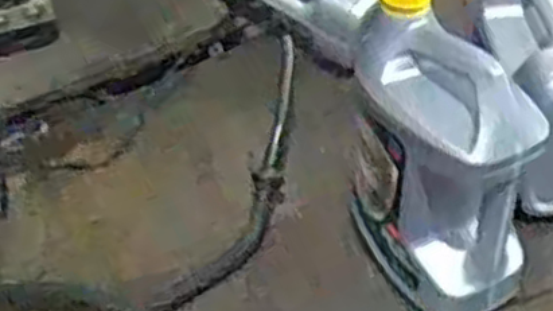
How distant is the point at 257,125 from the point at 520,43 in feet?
1.097

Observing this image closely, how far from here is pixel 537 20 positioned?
982 millimetres

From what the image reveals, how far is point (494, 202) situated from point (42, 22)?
64.0 cm

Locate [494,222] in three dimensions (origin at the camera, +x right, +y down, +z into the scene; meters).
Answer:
(0.192, 0.059, 0.822)

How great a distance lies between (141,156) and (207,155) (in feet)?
0.254

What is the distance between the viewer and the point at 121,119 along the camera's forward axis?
3.796ft

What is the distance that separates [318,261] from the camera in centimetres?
98.0

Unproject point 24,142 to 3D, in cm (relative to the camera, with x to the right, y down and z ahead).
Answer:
(-29.5, -1.7, 112.9)

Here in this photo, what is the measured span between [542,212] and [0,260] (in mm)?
587

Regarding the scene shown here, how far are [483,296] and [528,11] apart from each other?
311 mm

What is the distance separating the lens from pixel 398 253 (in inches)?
36.05

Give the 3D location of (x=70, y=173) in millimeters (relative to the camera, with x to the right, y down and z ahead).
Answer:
(-237, 19, 1108)

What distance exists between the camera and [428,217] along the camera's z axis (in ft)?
2.955

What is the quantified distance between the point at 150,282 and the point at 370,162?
0.900ft

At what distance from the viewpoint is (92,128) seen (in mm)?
1143

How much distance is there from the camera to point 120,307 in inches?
38.28

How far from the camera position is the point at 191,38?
121.6cm

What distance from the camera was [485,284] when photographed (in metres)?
0.882
